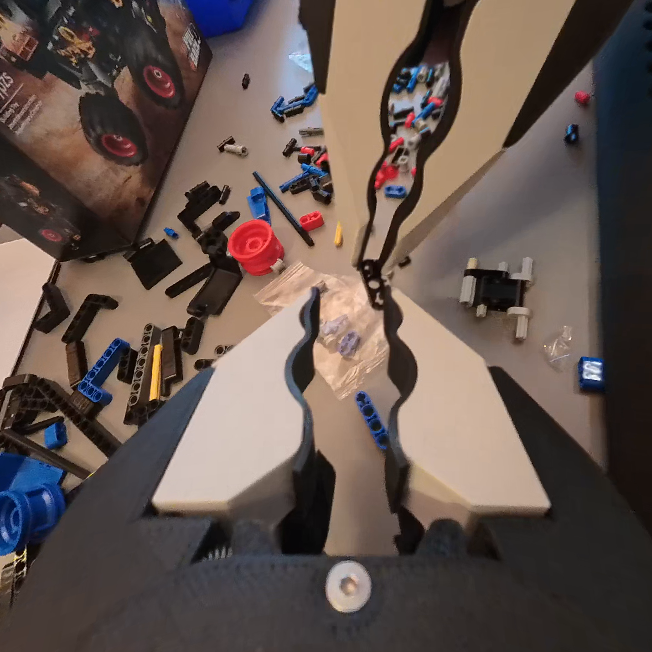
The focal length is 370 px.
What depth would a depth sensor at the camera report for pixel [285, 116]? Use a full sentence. The range from the camera to pixel [285, 116] is 12.7 inches.
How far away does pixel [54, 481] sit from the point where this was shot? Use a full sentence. The picture puts pixel [54, 481] at a depth of 8.9 inches.
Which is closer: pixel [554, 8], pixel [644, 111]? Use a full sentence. Comparing pixel [554, 8] with pixel [644, 111], the nearer to the camera is pixel [554, 8].
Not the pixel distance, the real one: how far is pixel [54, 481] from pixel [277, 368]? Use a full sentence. Pixel [277, 368] lies at a distance from pixel [54, 481] of about 8.3 inches.
